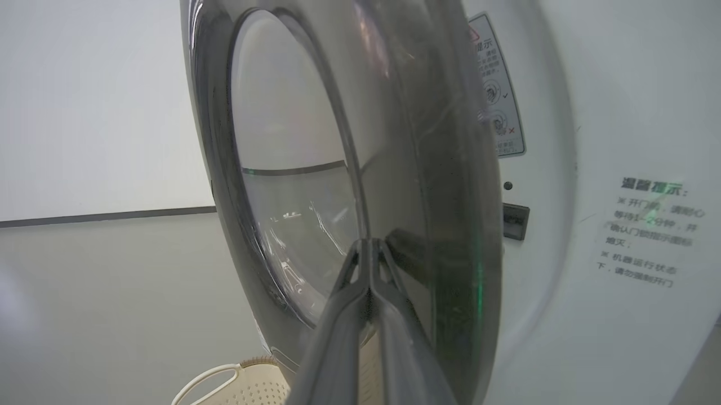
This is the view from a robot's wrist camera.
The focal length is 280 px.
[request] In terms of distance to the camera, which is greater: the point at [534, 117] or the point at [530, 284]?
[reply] the point at [530, 284]
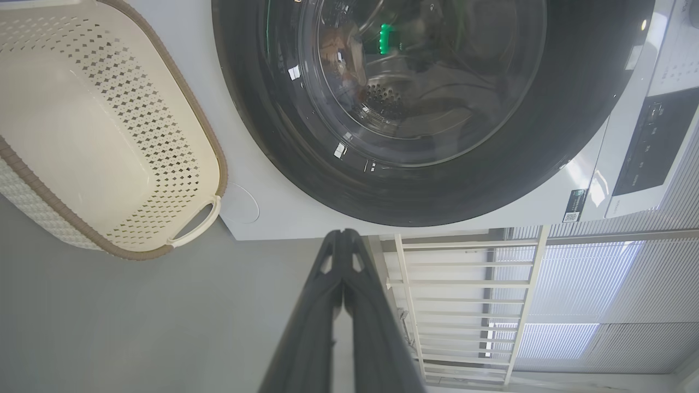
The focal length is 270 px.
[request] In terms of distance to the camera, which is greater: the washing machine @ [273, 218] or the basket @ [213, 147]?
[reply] the washing machine
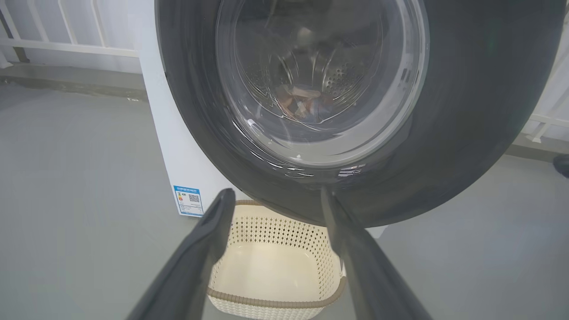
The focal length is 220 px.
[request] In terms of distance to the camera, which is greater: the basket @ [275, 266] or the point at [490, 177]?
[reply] the point at [490, 177]
